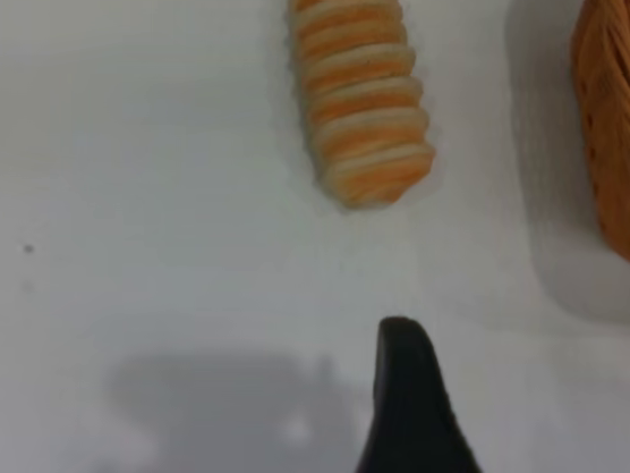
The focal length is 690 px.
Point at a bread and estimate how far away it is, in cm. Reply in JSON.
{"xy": [366, 120], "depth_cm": 35.1}
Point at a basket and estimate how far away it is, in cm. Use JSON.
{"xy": [601, 41], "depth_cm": 33.3}
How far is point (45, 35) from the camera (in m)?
0.397
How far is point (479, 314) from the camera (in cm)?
36.9
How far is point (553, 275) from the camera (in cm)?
37.7
